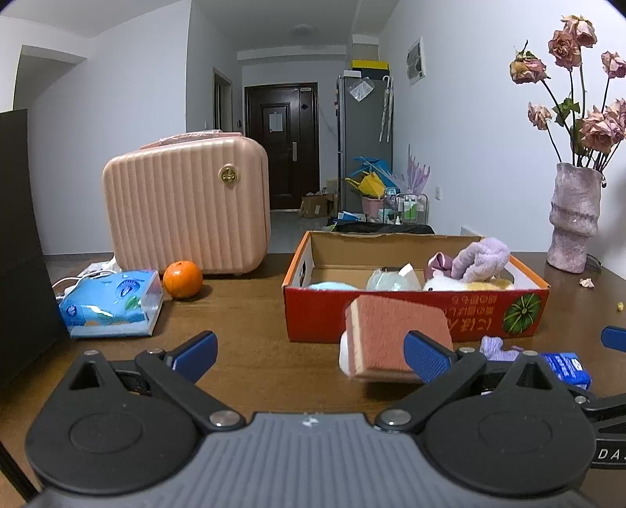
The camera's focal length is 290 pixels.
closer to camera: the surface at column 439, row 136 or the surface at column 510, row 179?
surface at column 510, row 179
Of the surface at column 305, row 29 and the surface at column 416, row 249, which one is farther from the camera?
surface at column 305, row 29
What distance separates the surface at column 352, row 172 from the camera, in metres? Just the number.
2.87
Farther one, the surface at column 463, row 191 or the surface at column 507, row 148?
surface at column 463, row 191
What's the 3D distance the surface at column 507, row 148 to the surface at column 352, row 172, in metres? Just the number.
2.01
